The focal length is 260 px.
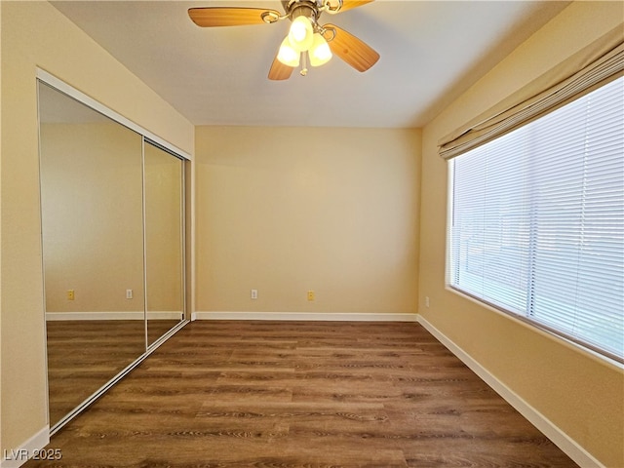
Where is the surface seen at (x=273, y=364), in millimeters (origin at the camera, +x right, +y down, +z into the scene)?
(-354, 1195, 2363)

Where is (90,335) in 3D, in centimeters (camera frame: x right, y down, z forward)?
(-163, 75, 189)

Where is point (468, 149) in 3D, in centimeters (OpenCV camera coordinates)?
(143, -77, 235)

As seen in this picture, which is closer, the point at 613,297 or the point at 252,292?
the point at 613,297

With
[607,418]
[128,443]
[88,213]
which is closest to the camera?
[607,418]

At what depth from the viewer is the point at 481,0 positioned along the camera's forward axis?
142cm

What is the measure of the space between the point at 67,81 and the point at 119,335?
1910mm

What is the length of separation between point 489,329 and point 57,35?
3.57 m

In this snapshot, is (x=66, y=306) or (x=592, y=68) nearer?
(x=592, y=68)

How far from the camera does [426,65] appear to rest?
6.61ft

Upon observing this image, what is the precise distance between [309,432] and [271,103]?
282 cm

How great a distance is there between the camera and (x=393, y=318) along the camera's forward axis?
11.3ft

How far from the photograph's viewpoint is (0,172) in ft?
4.09

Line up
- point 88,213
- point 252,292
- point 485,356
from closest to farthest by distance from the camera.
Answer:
point 88,213 → point 485,356 → point 252,292

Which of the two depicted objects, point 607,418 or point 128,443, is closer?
point 607,418

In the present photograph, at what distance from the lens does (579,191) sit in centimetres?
145

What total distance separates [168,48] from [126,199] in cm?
121

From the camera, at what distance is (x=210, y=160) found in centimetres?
338

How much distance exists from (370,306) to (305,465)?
2244 mm

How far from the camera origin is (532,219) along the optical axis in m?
1.76

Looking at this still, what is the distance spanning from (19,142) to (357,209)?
2.97 metres

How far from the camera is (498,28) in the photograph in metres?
1.63

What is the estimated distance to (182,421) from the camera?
65.8 inches
